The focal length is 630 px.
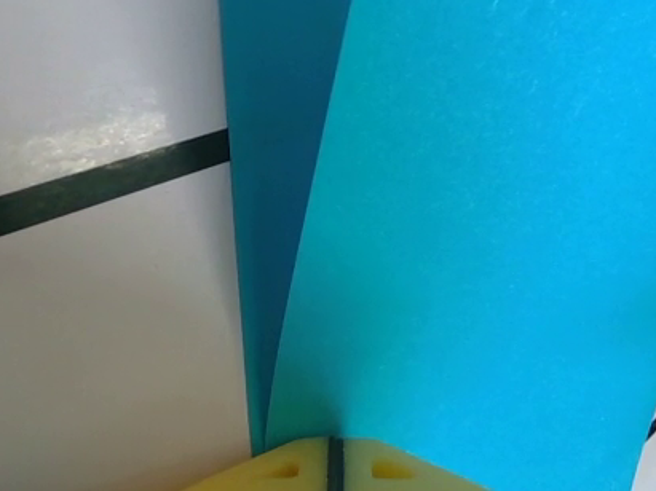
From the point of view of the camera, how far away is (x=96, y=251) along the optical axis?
71mm

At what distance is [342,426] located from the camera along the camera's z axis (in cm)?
9.5

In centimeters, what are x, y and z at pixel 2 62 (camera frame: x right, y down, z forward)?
(-3.3, -1.8, 6.3)

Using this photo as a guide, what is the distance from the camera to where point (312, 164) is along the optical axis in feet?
0.284

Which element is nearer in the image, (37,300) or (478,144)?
(37,300)

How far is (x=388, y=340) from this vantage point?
0.094 meters

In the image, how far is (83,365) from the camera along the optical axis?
72mm

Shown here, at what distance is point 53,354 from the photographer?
0.229 ft

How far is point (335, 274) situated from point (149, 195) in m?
0.028

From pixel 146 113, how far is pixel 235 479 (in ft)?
0.148

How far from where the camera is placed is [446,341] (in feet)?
0.325

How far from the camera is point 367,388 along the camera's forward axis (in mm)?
95

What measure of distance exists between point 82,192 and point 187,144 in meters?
0.014

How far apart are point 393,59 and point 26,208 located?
0.046 m

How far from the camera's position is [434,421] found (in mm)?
104

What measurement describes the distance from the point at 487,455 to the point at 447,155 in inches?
2.27

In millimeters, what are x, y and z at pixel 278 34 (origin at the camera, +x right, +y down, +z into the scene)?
(-6, -27, 81)

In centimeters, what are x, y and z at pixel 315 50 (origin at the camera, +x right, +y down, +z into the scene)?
(-0.2, -2.6, 8.4)
